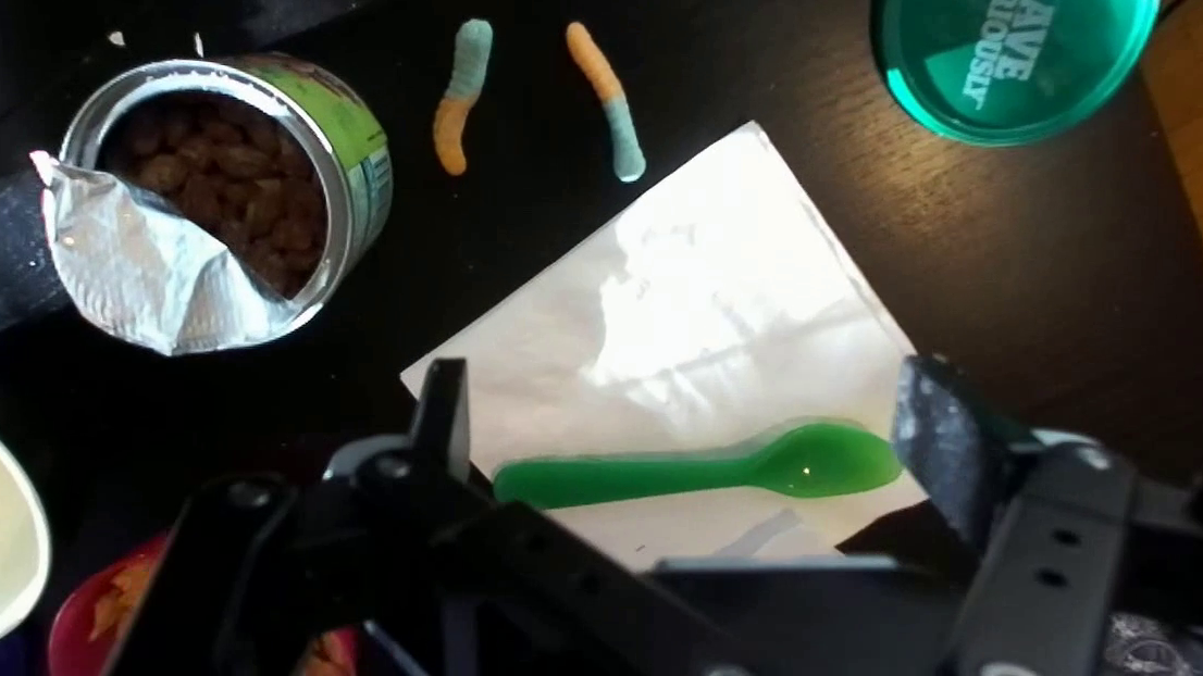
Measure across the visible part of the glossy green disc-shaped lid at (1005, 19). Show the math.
Physical size: about 8.6 cm
Opposite edges: (877, 19), (1154, 19)
Size in pixels = 1154 - 877 = 277 px
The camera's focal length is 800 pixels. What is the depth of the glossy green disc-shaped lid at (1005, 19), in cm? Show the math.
Distance from the camera = focal length * physical size / size in pixels = 800 * 8.6 / 277 = 24.8 cm
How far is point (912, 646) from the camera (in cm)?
8.3
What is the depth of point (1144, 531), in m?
0.111
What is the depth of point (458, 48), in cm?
26.9
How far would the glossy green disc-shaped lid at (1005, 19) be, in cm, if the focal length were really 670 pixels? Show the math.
Distance from the camera = focal length * physical size / size in pixels = 670 * 8.6 / 277 = 20.8 cm
